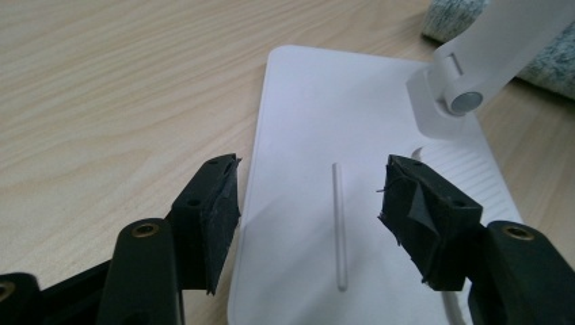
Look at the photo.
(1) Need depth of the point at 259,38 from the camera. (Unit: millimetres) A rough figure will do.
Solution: 211 millimeters.
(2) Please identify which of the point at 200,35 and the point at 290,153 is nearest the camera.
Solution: The point at 290,153.
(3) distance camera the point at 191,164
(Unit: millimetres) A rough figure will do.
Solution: 143 millimeters.
